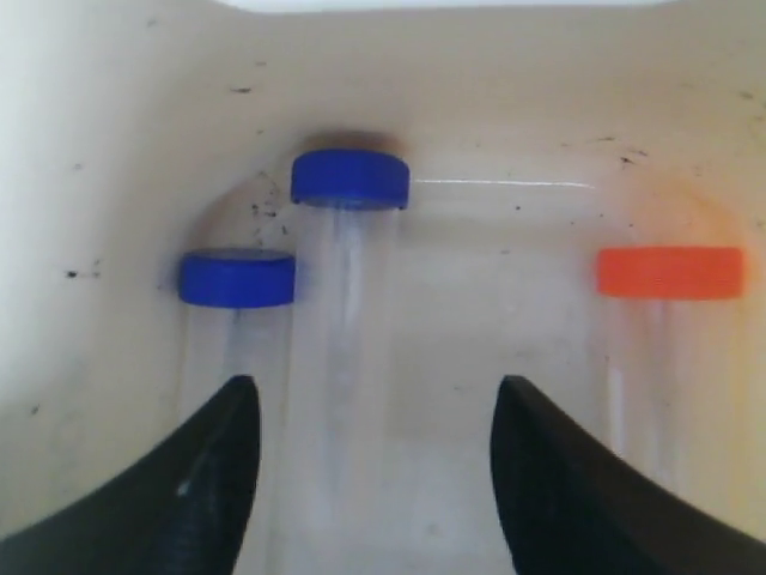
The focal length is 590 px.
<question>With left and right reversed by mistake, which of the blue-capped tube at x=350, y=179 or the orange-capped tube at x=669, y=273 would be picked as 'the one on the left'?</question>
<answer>The orange-capped tube.</answer>
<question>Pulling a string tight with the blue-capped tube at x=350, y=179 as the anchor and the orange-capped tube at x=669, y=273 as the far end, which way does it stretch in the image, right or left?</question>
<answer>Right.</answer>
